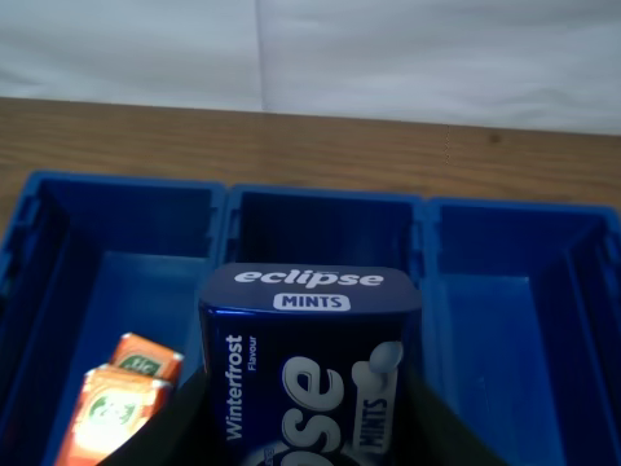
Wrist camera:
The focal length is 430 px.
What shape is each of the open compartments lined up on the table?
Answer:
Each compartment is rectangular.
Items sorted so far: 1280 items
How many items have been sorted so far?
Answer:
So far, 1280 items have been sorted.
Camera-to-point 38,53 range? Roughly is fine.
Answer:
About 296 millimeters
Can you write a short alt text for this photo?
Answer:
A dark blue Eclipse container is held above a row of blue bins, with small orange and white packs in the left one.
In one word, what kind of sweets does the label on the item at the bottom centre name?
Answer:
Mints
